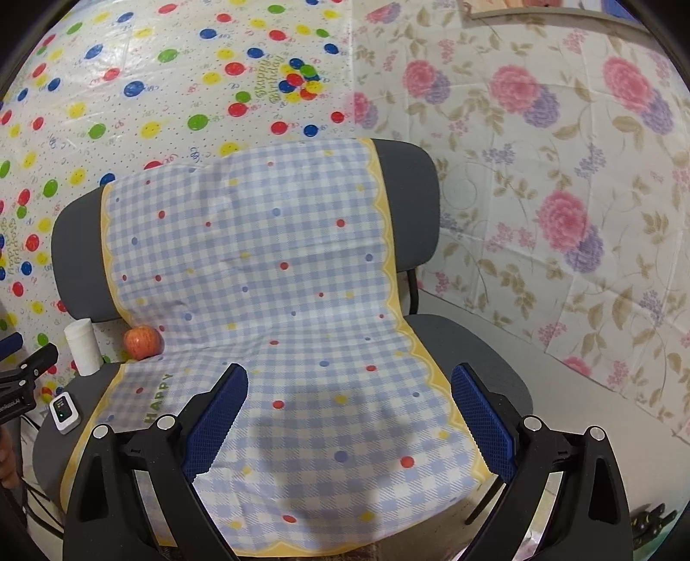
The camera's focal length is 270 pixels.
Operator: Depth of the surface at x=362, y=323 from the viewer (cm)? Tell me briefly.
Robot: From where the picture was taken, the surface at x=362, y=323 is about 51.2 centimetres away.
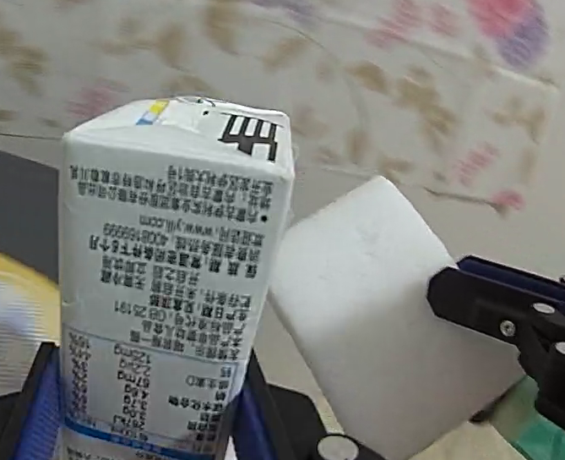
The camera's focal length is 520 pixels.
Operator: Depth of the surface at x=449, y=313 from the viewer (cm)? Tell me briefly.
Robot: From where the picture was taken, the surface at x=449, y=313 is about 18.2 centimetres away.
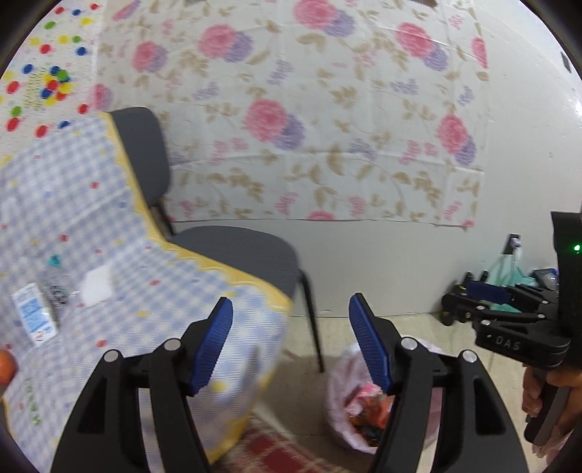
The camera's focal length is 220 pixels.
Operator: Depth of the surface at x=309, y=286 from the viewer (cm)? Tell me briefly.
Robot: From where the picture was taken, the surface at x=309, y=286 is about 40.4 centimetres away.
